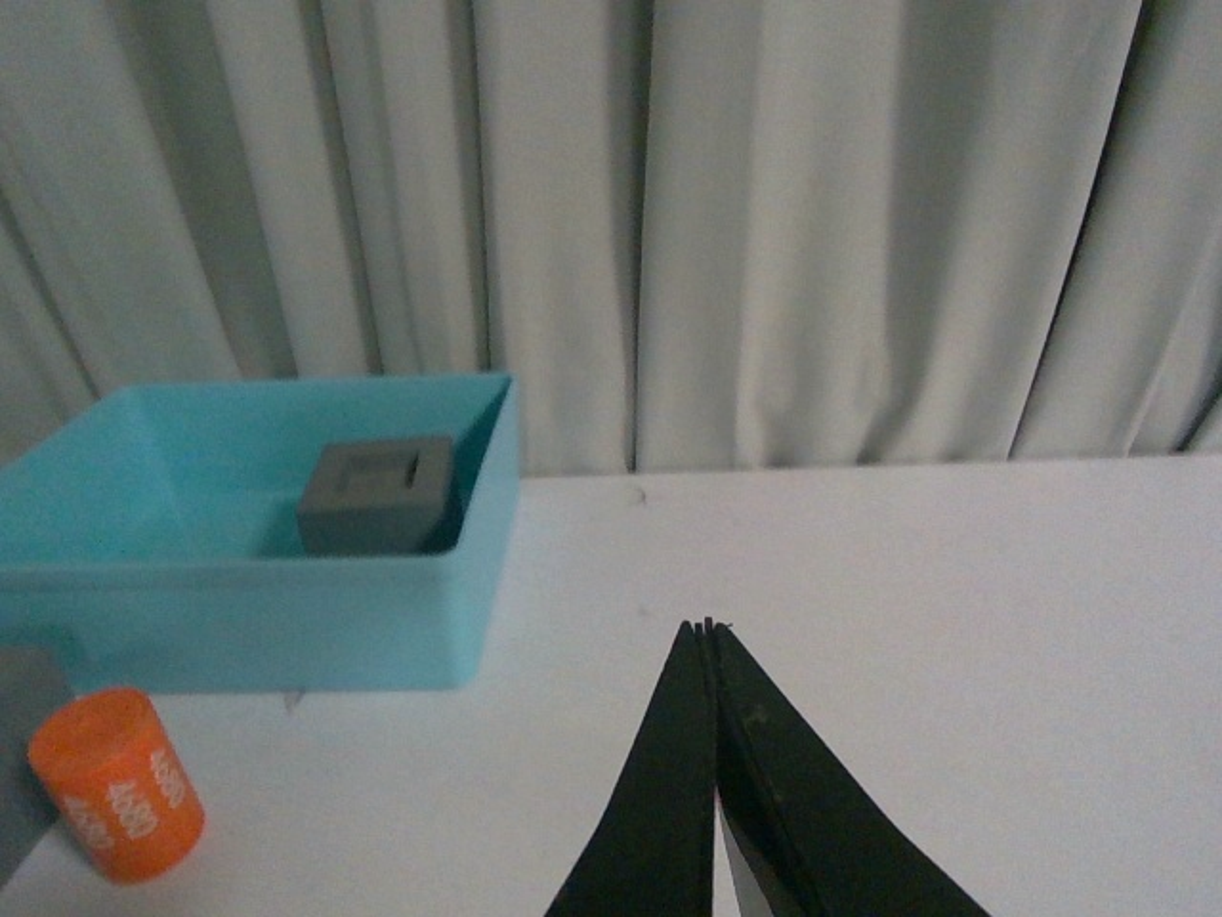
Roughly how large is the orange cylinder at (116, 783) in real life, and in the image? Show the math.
Physical size ≈ 9.1 cm
Edges: (75, 701), (160, 872)
Size in pixels = √((160 - 75)² + (872 - 701)²) = 191 px
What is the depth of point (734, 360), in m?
0.59
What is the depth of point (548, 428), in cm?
63.3
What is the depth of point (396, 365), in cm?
60.0
